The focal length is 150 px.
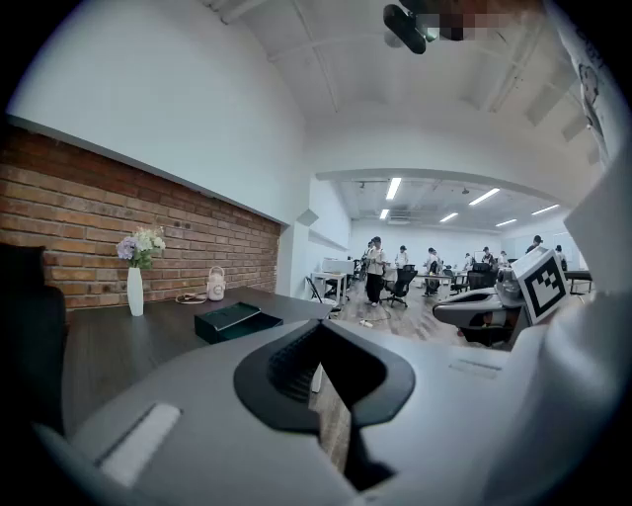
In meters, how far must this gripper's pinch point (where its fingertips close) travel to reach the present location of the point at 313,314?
0.735

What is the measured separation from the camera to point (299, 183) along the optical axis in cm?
171.2

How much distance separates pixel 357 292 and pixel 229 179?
4439 mm

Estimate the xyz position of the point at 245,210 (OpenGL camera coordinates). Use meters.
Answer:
(-0.619, 0.327, -1.192)

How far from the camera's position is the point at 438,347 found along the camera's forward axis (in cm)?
5.0

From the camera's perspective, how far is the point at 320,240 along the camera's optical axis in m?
3.196

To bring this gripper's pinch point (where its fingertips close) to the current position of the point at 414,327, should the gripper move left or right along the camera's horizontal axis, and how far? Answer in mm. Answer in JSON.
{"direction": "right", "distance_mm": 1587}

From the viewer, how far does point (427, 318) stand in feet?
7.740

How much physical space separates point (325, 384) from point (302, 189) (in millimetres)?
2030

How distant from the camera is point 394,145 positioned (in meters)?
1.413

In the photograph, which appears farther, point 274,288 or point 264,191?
point 274,288

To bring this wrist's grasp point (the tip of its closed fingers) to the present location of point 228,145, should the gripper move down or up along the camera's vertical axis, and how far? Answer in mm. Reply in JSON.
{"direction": "up", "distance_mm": 736}

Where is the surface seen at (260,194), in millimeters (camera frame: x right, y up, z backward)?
(-477, 457, -1160)

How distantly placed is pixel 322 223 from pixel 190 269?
221.1cm

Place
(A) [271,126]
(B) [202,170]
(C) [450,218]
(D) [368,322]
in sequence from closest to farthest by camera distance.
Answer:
(B) [202,170]
(A) [271,126]
(D) [368,322]
(C) [450,218]

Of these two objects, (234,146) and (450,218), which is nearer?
(234,146)

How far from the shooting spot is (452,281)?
342.4 centimetres

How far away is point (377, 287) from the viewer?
10.789 ft

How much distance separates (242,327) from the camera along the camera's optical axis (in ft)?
1.696

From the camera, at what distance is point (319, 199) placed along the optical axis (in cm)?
195.7

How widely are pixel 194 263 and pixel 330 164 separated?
1.712m

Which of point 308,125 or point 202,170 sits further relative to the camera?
point 308,125

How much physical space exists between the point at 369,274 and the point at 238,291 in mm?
3011

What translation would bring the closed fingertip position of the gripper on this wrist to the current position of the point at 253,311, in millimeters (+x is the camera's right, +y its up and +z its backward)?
(-282, -216, -472)

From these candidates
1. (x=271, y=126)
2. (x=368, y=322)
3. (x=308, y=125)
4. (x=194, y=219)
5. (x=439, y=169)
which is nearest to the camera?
(x=194, y=219)

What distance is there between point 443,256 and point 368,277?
147.55 inches

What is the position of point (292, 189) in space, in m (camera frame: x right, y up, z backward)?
(-0.288, 0.699, -1.664)
